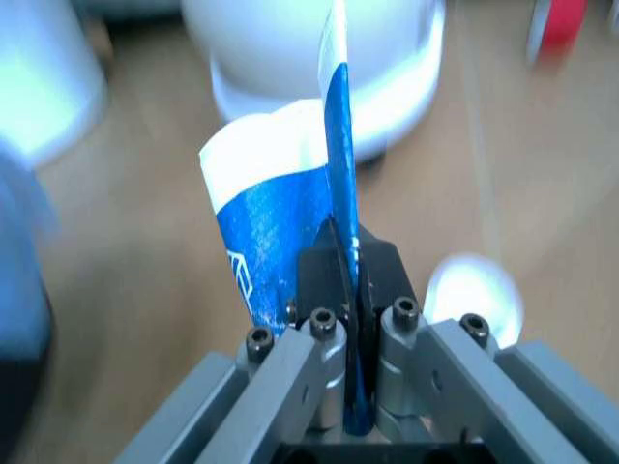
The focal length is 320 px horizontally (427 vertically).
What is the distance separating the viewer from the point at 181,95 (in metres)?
0.756

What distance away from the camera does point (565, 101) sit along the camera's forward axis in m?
0.516

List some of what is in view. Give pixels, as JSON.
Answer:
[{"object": "blue-and-white wrapper", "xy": [280, 238]}]

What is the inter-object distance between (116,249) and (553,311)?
0.625 m

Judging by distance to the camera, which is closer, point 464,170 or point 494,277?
point 494,277

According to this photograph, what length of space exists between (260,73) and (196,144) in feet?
0.932

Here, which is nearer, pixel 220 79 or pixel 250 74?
pixel 250 74

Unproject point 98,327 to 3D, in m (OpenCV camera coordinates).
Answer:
(-0.303, 0.104, 0.444)

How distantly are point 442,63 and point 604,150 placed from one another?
0.297 metres

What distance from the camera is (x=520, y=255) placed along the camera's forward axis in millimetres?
389

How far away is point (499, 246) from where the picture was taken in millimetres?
400

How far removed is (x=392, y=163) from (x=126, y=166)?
0.531m

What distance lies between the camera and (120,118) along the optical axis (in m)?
0.753

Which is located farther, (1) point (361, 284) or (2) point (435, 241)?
(2) point (435, 241)

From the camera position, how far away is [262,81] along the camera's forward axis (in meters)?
0.419

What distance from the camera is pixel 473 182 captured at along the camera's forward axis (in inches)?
18.15

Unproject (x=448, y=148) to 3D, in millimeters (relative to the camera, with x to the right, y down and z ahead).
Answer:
(228, -101, 507)

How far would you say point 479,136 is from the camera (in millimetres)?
508
